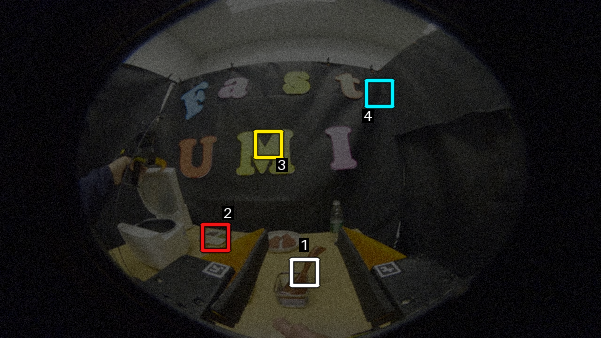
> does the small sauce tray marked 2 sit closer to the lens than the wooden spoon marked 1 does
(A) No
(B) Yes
A
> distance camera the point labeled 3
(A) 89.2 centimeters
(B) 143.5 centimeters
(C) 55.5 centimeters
A
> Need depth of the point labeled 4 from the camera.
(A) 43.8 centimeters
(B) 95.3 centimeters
B
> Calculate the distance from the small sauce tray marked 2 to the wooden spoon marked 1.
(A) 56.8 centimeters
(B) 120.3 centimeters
A
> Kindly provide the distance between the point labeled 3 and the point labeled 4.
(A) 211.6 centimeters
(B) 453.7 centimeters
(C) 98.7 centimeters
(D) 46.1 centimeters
C
